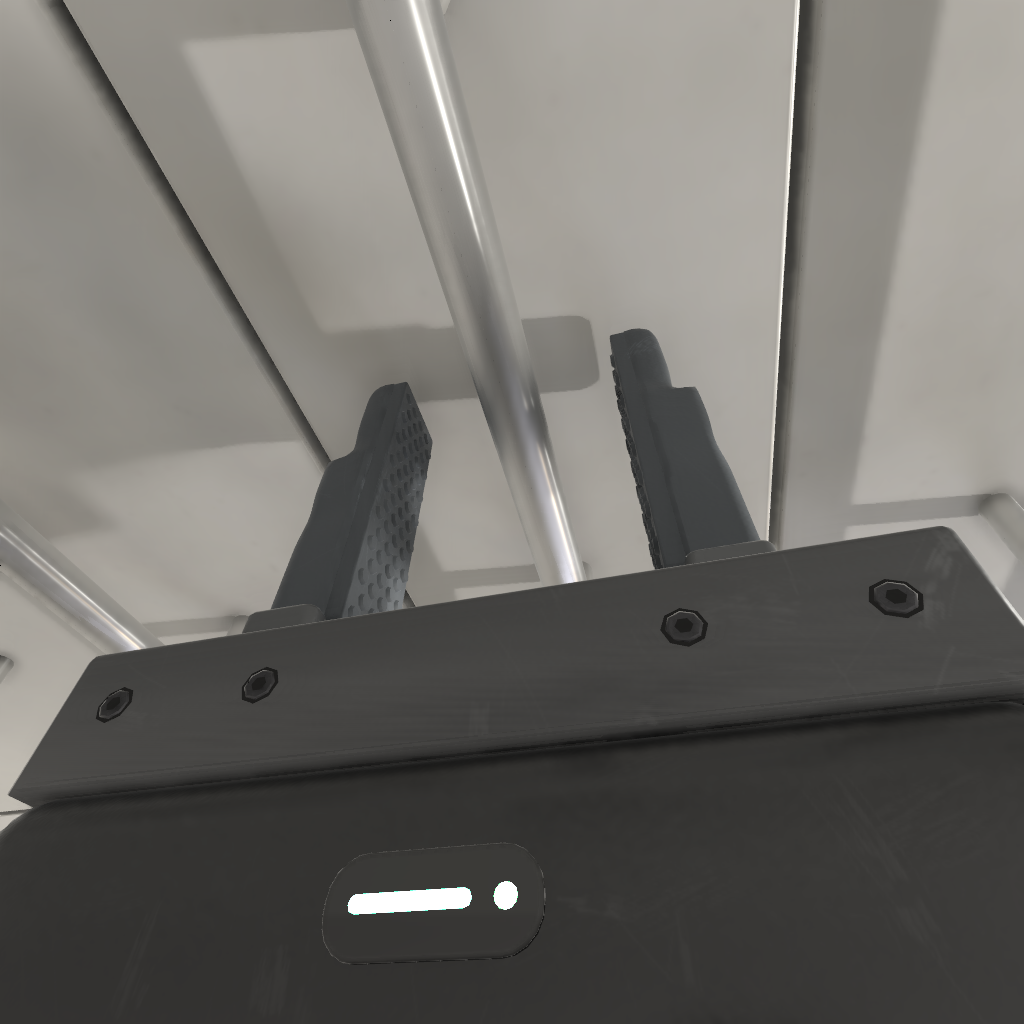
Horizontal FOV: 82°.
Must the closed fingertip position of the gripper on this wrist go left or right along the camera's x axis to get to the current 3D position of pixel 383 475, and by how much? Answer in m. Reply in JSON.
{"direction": "left", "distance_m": 0.028}

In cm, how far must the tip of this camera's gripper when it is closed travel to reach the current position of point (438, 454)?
3.6

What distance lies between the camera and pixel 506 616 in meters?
0.069

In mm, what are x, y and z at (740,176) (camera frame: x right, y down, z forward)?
(49, -71, 125)

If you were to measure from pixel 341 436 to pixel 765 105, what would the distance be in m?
0.128

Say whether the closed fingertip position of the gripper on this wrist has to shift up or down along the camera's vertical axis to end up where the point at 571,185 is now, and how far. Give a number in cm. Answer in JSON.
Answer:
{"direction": "up", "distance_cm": 3.9}

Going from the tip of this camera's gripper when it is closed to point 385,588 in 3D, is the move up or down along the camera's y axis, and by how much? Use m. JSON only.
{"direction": "down", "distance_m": 0.046}

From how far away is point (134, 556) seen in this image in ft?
0.682

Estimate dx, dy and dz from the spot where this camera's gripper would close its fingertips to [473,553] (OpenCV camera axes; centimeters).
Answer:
(-1.4, 4.5, 5.4)

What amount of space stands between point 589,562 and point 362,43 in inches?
6.28

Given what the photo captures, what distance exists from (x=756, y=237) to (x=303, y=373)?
117 mm

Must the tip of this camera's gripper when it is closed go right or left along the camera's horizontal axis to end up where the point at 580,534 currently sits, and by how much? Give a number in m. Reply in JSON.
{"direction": "right", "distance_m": 0.022}

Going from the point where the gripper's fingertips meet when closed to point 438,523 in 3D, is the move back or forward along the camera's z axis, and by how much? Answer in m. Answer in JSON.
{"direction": "forward", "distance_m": 0.044}

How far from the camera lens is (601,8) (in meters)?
0.107

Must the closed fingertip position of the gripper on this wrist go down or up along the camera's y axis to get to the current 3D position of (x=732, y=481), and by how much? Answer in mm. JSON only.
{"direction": "down", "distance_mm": 26}

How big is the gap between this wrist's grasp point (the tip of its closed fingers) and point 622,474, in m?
0.048

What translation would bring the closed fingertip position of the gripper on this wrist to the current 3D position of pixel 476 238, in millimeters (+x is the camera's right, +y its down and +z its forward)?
(-6, -12, -59)

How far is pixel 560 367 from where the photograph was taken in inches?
6.14

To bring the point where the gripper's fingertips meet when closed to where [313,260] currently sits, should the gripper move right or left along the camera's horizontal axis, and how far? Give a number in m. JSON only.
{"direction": "left", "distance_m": 0.047}

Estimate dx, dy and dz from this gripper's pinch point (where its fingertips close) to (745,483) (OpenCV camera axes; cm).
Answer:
(7.2, 2.2, 3.1)
